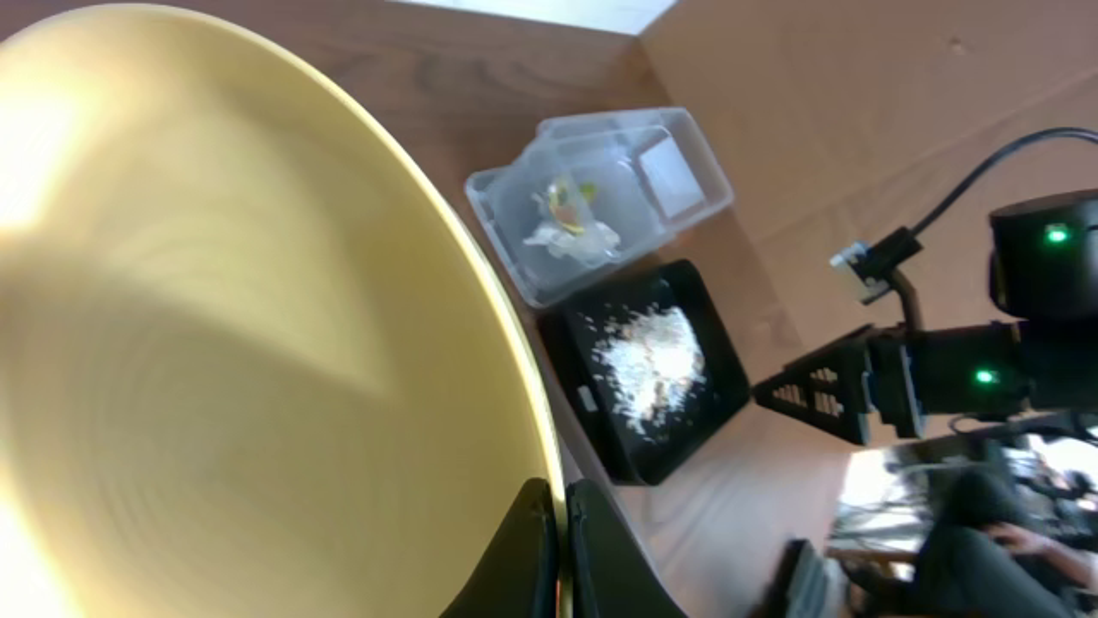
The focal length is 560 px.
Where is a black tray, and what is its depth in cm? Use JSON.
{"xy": [717, 397], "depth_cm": 67.7}
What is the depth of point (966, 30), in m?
0.710
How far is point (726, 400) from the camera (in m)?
0.667
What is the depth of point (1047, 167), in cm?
70.7
